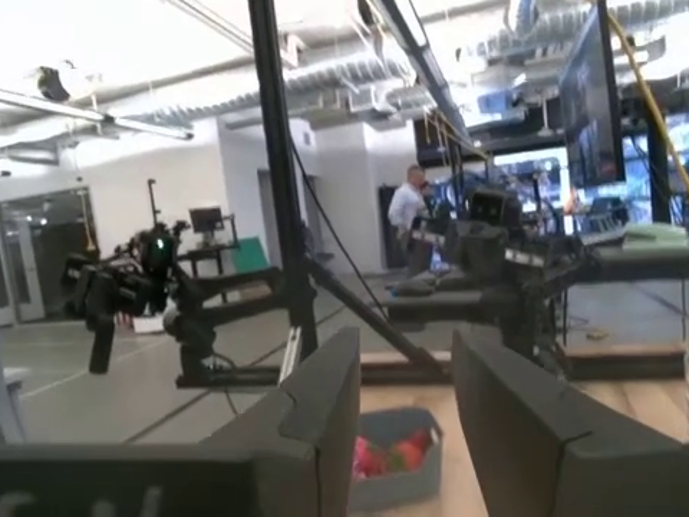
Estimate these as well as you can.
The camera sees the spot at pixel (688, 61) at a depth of 4.501 m.
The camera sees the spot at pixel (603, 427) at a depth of 0.059 m.
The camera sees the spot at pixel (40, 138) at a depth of 5.121 m.
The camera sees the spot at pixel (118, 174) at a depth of 5.195 m.
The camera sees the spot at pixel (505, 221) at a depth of 0.609 m.
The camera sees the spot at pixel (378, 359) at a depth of 0.854 m.
